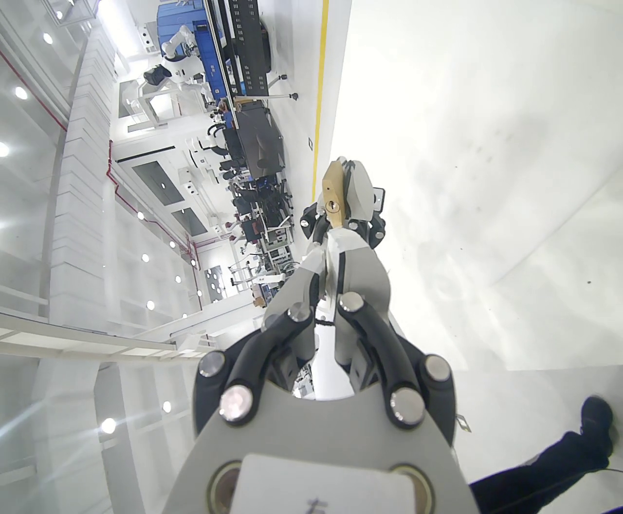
[request] Find the distance between the surface at column 417, row 14 and the brass lock at column 334, row 191. I need it in cm. Round it. Digits only.
[reply] 28
[request] Looking at this photo, what's the depth of the surface at column 432, row 201? I need it in cm. Round it. Digits only.
[reply] 36
[request] Tell me: the surface at column 558, row 353 or the surface at column 365, row 207, which is nearer the camera?
[reply] surface at column 365, row 207
[request] depth of the surface at column 569, row 144
I need it in cm. Round it. Digits only.
[reply] 19
[request] Let me know how far beyond the brass lock at column 334, row 191 the surface at column 558, row 325 sits along the viewing direction. I need it in cm. Round it. Digits only.
[reply] 7
[request] what depth is the surface at column 417, row 14 at
I need it in cm. Round it. Digits only.
[reply] 27
[request] Where along the depth axis is the surface at column 406, row 184, counting from the camera? I need it in cm. Round it. Digits only.
[reply] 40
[request] Straight-line distance, the surface at column 406, row 184 to the surface at column 432, row 201? I need it in cm. Round it. Digits only.
[reply] 6
